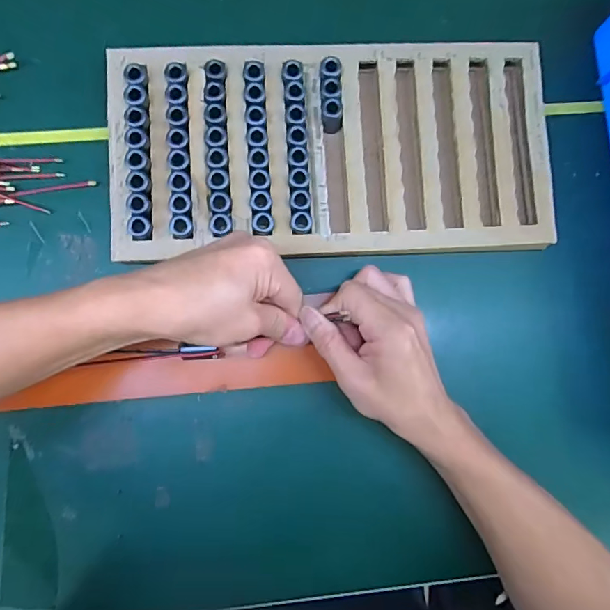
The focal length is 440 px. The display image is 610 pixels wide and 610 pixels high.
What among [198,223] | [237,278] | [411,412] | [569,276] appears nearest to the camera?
[237,278]

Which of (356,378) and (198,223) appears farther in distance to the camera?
(198,223)

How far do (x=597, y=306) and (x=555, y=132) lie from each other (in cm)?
16.0

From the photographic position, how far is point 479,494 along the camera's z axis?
315mm

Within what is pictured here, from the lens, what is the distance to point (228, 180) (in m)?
0.348

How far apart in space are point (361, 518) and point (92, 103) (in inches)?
16.53

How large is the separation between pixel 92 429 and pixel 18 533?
9.5 centimetres

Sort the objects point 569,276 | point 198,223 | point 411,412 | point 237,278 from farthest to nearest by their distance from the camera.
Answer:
1. point 569,276
2. point 198,223
3. point 411,412
4. point 237,278

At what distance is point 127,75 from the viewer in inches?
13.75

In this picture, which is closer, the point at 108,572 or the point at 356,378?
the point at 356,378

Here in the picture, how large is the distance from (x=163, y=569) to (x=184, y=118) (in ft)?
1.197

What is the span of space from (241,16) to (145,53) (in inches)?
4.17

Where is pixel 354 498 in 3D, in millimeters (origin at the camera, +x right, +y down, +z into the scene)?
(42, 166, 381)

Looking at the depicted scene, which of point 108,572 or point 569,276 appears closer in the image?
point 108,572

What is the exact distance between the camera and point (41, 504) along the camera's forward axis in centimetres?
34.7

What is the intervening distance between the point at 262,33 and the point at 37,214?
0.256 meters

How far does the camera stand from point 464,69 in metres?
0.367

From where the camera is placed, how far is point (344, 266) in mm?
382

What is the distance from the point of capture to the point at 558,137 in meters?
0.400

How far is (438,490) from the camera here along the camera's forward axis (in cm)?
35.5

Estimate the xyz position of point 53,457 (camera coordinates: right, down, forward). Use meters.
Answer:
(-0.199, 0.121, 0.352)

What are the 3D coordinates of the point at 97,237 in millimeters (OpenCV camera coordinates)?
(-172, -56, 367)

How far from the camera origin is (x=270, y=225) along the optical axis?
34.7 centimetres
